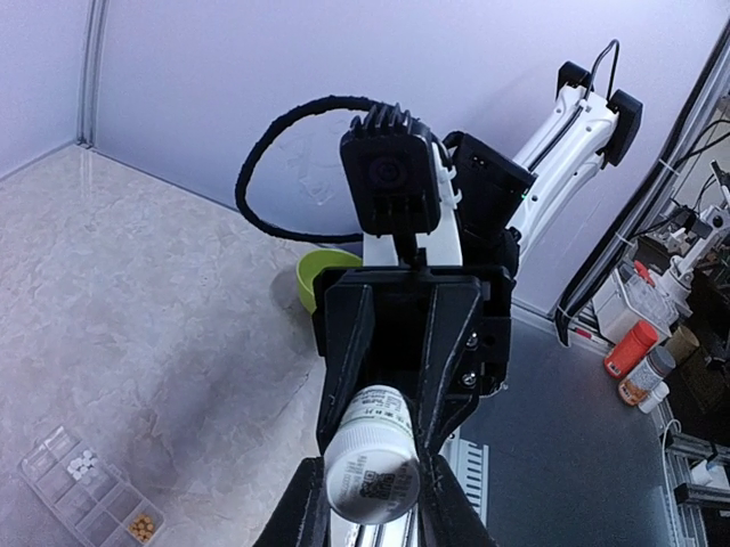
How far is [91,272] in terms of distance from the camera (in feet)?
1.386

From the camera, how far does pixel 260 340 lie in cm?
45.1

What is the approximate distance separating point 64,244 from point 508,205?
1.746 feet

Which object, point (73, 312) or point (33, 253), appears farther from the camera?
point (33, 253)

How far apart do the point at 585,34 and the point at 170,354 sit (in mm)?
673

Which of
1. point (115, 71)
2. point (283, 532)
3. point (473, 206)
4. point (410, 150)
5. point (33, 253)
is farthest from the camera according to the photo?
point (115, 71)

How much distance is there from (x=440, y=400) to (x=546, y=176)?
0.883 feet

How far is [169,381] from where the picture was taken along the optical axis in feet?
1.197

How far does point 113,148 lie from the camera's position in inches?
27.68

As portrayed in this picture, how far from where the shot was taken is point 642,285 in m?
0.666

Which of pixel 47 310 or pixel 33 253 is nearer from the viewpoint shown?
pixel 47 310

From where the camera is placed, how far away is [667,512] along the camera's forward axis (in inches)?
16.09

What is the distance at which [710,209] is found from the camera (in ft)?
1.743

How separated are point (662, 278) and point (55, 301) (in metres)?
1.417

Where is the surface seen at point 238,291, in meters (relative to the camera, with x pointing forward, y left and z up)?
(0.496, 0.162, -0.022)

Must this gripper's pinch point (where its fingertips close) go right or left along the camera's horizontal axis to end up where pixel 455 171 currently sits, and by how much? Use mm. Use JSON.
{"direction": "right", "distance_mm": 57}

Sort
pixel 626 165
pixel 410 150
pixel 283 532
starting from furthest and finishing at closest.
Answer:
1. pixel 626 165
2. pixel 410 150
3. pixel 283 532

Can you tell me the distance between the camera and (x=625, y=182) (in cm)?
54.5

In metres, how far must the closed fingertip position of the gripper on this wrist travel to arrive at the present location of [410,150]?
0.114

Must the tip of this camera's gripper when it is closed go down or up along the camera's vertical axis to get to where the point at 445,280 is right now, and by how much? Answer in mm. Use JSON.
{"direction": "up", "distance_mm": 48}

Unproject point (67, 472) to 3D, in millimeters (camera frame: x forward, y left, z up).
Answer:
(251, 257, -171)

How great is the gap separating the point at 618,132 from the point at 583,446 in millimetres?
412

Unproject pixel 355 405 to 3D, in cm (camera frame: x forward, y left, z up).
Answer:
(11.5, 0.3, -3.9)

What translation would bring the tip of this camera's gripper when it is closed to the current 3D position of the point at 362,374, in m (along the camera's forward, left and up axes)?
(0.067, 0.003, 0.010)

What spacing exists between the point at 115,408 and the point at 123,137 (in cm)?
60.2

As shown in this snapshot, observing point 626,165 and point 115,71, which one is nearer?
point 626,165

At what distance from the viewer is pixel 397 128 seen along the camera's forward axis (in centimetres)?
14.7
